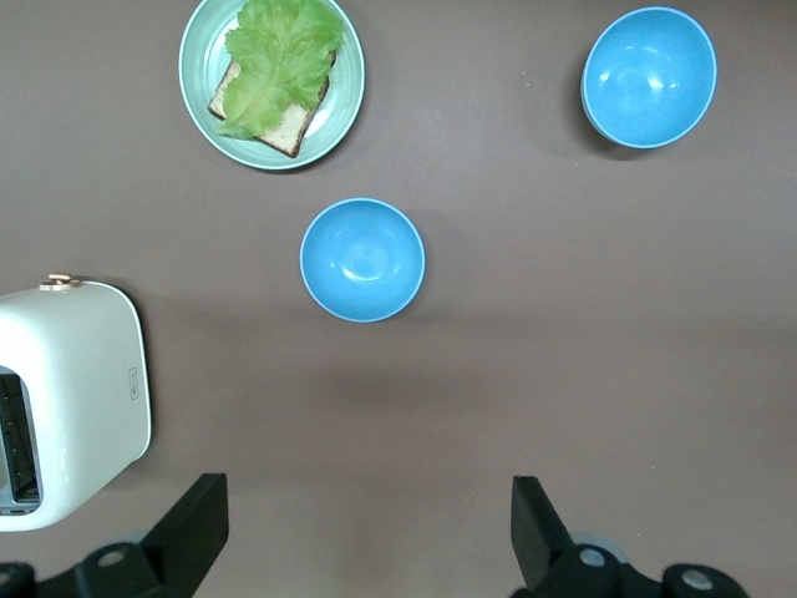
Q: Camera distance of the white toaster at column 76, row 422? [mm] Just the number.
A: 466
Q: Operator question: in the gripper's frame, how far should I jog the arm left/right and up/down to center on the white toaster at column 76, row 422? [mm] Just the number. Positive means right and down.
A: [-308, 80]
